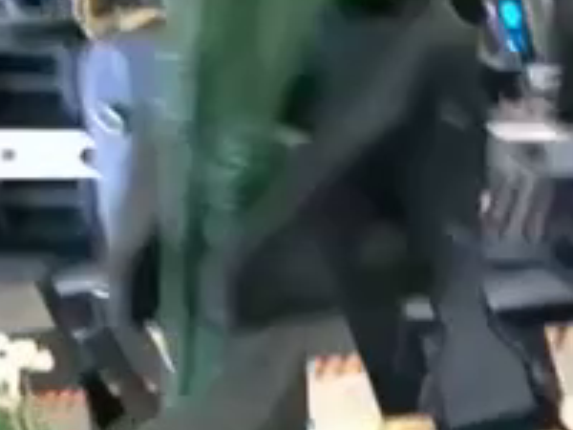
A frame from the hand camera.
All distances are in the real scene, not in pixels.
The Euclidean distance from point (293, 319) to point (522, 397) measures 21.2 inches.
Looking at point (451, 147) and point (522, 382), the camera sits closer to point (451, 147).
Measured from the camera, point (393, 136) is 6.9 inches away.
A straight line from point (451, 147) to point (522, 382) would be 19.9 inches long.
The photo places point (293, 319) at a depth of 6.0 inches.
The camera sees point (471, 32) at a depth of 7.0 inches.
Measured from the camera, the closer of point (385, 70) and point (522, 397) is point (385, 70).
